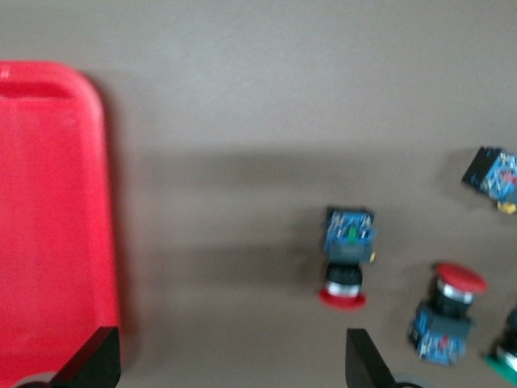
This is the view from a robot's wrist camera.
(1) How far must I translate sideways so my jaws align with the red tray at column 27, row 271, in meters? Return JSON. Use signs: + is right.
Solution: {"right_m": -0.182}
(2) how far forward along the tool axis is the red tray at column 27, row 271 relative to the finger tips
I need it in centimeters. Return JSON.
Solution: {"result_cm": 15.2}
